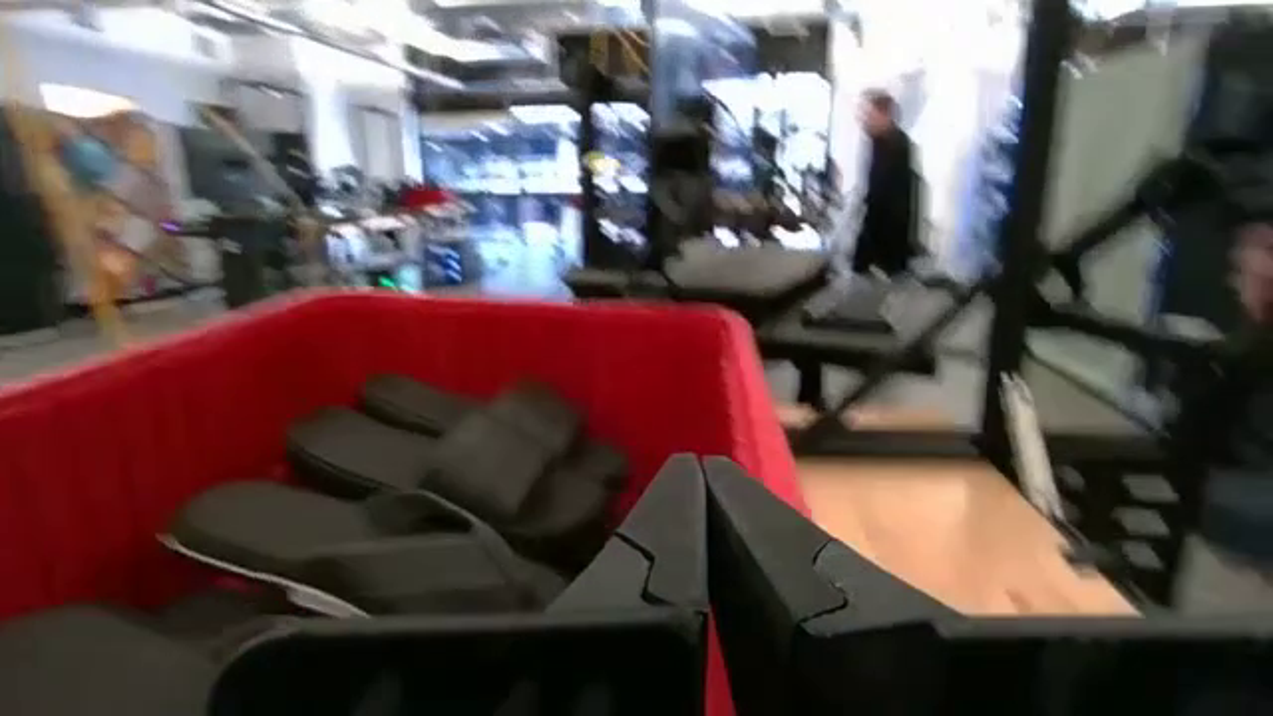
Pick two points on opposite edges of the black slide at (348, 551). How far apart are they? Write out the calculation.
Real size ~ 21.7 cm
Edges: (163, 539), (535, 564)
Size in pixels = sqrt((535 - 163)**2 + (564 - 539)**2) = 373 px
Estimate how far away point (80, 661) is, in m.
0.29
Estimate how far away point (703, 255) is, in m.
1.48
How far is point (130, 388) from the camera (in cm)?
42.2
